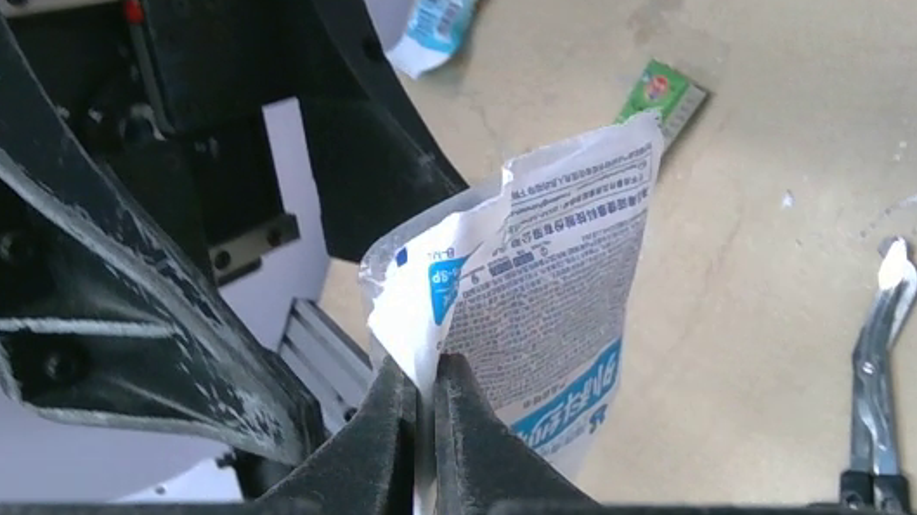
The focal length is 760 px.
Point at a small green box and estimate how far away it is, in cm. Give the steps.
Location: (663, 92)
Edges: (633, 88), (688, 120)
Apparent size = √((688 - 633)² + (120 - 88)²) = 64 px
Real size ≈ 3.6 cm
Distance from the camera = focal length × real size / apparent size = 760 × 3.6 / 64 = 42.8 cm
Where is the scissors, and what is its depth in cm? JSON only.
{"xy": [872, 482], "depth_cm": 30.8}
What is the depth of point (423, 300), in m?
0.124
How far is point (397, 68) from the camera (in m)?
0.633
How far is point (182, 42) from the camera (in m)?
0.194
